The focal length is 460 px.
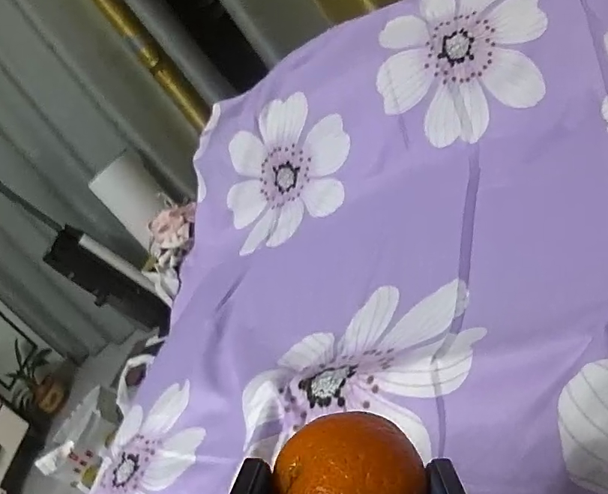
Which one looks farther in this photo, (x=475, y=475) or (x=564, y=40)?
(x=564, y=40)

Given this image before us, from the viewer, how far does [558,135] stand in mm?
451

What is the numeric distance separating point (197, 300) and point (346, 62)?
405mm

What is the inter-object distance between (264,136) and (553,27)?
436mm

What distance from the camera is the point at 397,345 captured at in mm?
352

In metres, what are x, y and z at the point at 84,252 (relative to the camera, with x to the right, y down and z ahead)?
(-0.692, -0.011, 1.352)

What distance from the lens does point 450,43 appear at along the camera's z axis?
1.700 ft

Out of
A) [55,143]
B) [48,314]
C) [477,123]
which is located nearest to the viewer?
[477,123]

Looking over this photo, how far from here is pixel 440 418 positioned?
0.273 m

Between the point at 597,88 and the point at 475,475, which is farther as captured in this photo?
the point at 597,88

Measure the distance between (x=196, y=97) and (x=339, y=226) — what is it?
0.739 m

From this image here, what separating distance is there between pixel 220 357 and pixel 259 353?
6.6cm

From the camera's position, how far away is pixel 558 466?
0.192 m

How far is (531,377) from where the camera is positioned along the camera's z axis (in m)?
0.238

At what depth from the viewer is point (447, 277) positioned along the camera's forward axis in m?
0.386

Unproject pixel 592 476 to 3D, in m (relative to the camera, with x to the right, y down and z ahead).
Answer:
(0.138, 0.103, 0.168)

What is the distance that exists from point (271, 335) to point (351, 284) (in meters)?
0.102

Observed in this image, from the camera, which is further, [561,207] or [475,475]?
[561,207]

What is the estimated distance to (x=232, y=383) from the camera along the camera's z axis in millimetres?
460

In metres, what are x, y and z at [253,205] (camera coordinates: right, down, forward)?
(-0.080, -0.068, 0.736)

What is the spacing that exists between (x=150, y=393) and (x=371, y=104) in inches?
18.74

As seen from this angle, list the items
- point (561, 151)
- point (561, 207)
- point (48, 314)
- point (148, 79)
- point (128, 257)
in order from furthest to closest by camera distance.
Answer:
point (48, 314)
point (128, 257)
point (148, 79)
point (561, 151)
point (561, 207)

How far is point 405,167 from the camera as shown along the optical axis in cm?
58.1
